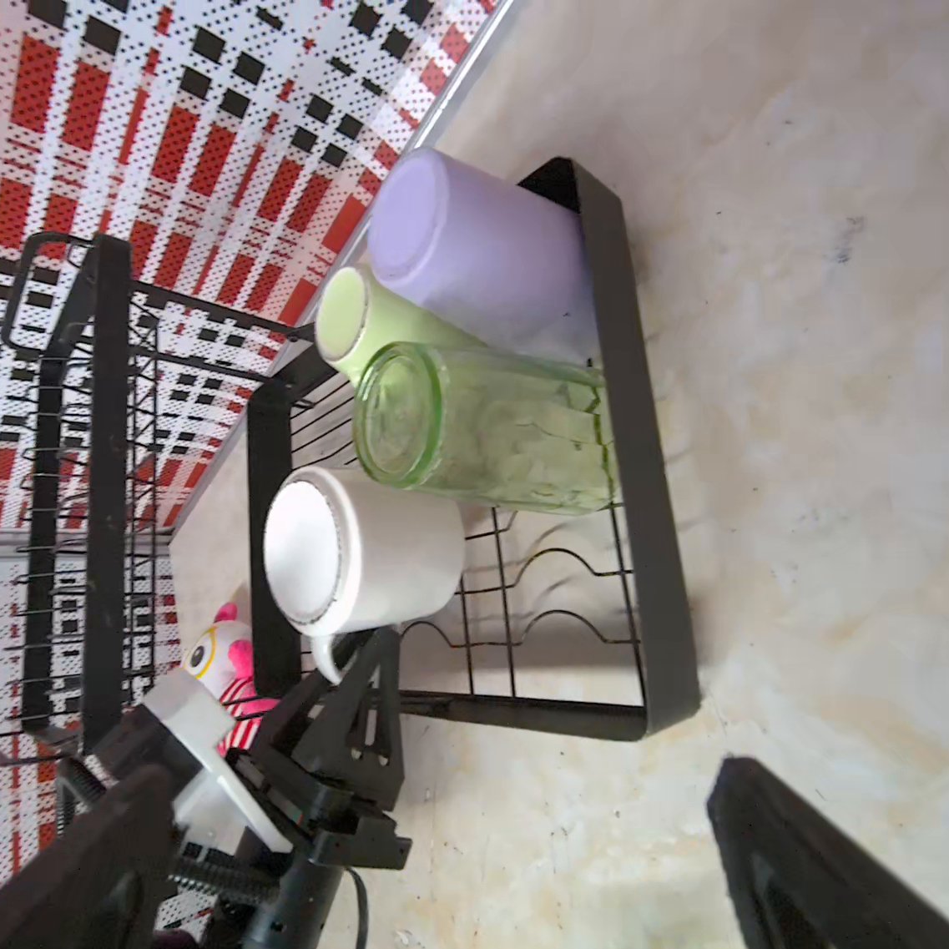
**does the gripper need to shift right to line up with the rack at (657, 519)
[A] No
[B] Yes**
B

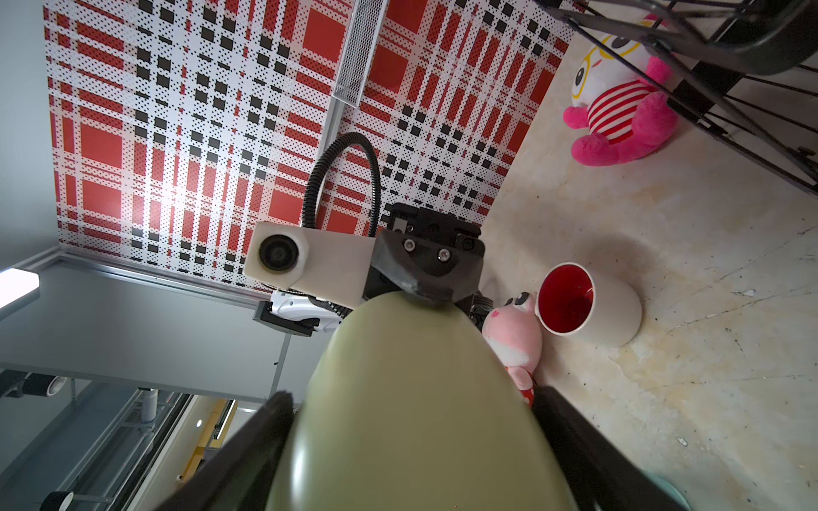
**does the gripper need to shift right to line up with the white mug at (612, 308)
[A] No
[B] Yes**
B

